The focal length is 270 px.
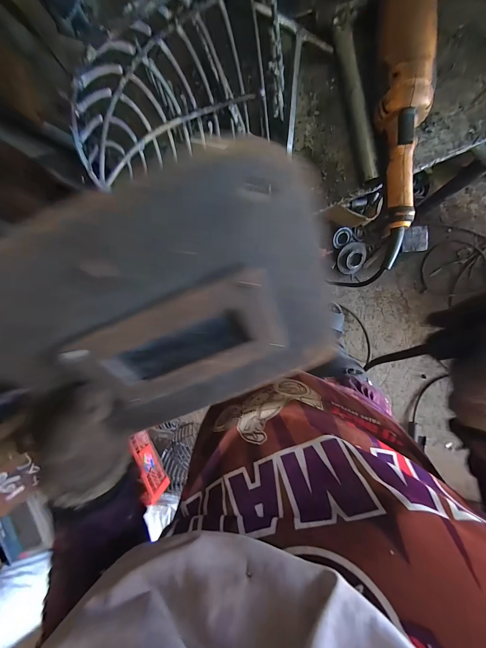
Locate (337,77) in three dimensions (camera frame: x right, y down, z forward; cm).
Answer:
(13.0, -33.8, 36.5)

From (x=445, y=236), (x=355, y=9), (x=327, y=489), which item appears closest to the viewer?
(x=327, y=489)

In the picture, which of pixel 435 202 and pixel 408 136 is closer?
pixel 408 136

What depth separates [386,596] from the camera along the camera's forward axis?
0.456ft

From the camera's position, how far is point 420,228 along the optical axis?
1061 millimetres

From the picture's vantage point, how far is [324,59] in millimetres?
371

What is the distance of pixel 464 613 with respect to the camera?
0.416 ft

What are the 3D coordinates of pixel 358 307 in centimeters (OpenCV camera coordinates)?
(52.6, -7.8, 121.6)

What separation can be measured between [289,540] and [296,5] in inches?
24.63

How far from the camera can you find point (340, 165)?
0.370m

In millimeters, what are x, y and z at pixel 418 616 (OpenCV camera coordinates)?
(85, 143, 130)

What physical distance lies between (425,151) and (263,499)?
46.3cm

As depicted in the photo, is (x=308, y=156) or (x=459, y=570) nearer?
(x=459, y=570)

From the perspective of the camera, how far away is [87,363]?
0.172 m

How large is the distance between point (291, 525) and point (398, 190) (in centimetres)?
36.4

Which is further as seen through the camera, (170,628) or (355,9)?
(355,9)

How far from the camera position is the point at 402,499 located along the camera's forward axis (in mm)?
182

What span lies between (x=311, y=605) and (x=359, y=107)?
489 millimetres

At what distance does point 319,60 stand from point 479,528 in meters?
0.540

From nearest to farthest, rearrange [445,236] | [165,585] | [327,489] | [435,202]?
[165,585]
[327,489]
[435,202]
[445,236]

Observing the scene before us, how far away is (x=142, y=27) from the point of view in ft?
0.696

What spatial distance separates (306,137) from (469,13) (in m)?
0.242

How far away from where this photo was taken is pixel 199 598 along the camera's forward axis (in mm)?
155
